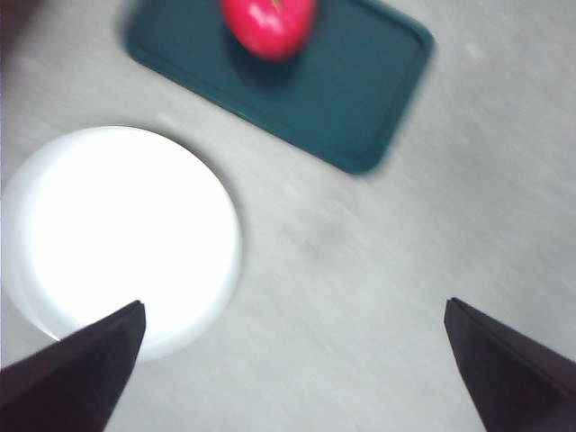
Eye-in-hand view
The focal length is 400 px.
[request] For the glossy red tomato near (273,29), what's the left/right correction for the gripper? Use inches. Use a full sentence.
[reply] Lining my fingers up with the glossy red tomato near (273,29) takes a sideways move of 0.7 in left.
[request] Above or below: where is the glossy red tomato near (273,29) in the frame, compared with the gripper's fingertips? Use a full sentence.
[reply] In the frame, the glossy red tomato near (273,29) is above the gripper's fingertips.
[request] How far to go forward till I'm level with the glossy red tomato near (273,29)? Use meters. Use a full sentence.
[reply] In the pointing direction, the distance still to close between the jaws and the glossy red tomato near (273,29) is 0.253 m.
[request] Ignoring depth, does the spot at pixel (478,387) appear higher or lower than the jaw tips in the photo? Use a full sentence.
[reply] The spot at pixel (478,387) is lower in the photo.
